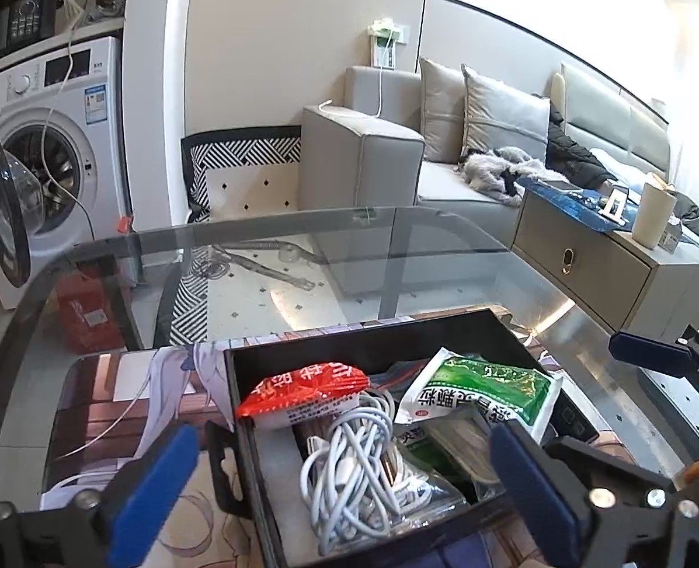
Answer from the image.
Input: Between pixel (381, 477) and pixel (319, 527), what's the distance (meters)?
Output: Approximately 0.040 m.
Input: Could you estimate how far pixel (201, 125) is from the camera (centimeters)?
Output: Approximately 137.3 cm.
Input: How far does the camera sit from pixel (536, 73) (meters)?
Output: Approximately 1.621 m.
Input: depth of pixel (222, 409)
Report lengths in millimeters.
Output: Approximately 234 mm.
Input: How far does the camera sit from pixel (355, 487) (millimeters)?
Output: Approximately 140 mm.
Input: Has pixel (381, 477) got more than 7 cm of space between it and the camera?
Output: Yep.
